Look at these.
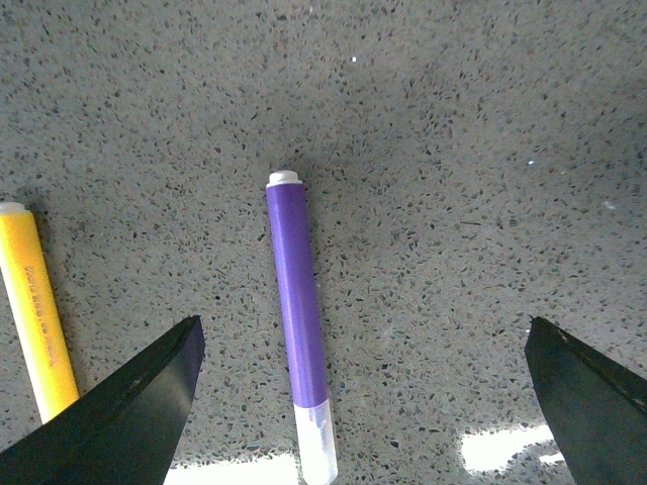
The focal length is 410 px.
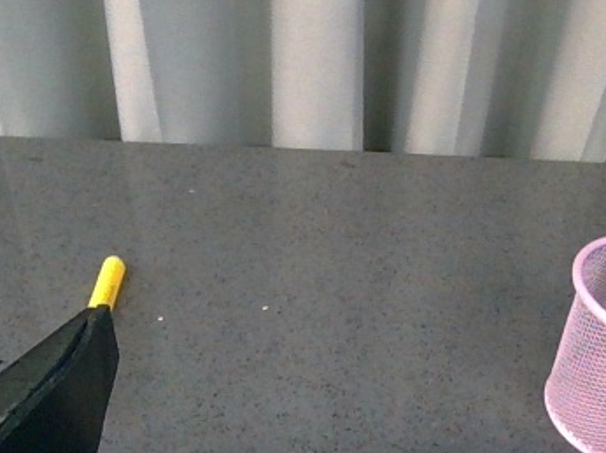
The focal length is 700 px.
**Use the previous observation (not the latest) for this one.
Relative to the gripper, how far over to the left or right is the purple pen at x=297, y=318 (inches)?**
Left: 0.8 in.

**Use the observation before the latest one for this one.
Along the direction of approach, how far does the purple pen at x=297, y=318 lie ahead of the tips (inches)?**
~2.0 in.

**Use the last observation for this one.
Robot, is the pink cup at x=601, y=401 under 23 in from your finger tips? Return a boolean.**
True

